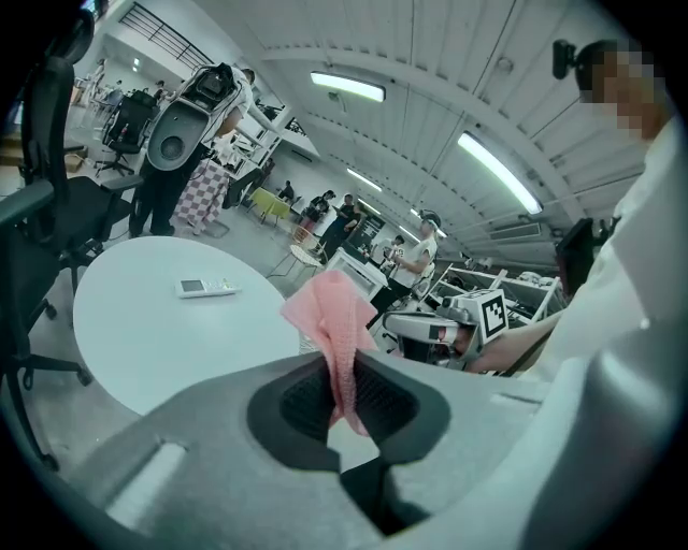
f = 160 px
how far away is the point at (372, 121) from the camera in this shot
Answer in centimeters.
224 cm

how far away is the point at (281, 234) from the camera in this shot
Answer in centimeters.
339 cm

how far away is the point at (373, 152) from the camera in this shot
Answer in centimeters.
310 cm

how far away is the point at (330, 235) from the camera in this shot
Answer in centimeters.
334 cm

how far away is the point at (330, 234) from the camera in this shot
Answer in centimeters.
333 cm

how far away is the point at (470, 231) from the camera in this shot
Answer in centimeters.
326 cm

